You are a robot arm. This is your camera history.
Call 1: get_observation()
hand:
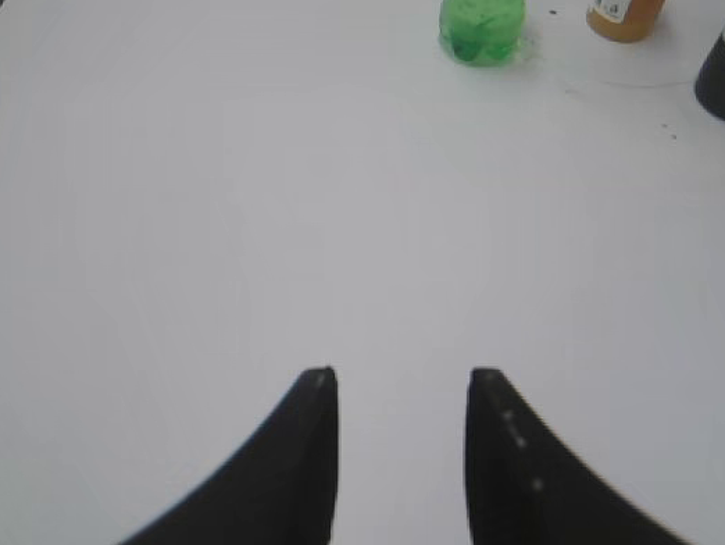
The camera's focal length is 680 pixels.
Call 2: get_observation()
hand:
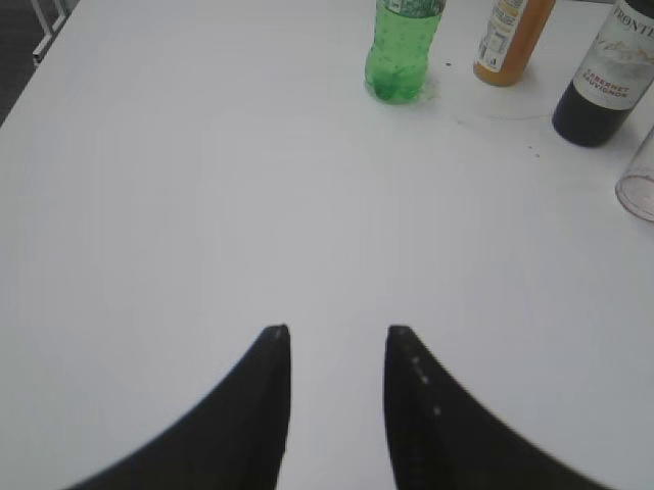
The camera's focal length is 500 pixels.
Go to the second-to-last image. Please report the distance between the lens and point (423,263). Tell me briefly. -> The camera is separated from point (423,263) by 14.4 inches.
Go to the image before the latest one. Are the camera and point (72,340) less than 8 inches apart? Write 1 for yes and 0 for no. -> 0
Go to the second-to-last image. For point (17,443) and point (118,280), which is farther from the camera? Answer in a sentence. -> Of point (17,443) and point (118,280), the more remote from the camera is point (118,280).
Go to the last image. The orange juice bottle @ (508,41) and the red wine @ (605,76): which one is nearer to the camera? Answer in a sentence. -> Comparing how far the orange juice bottle @ (508,41) and the red wine @ (605,76) are from the camera, the nearer is the red wine.
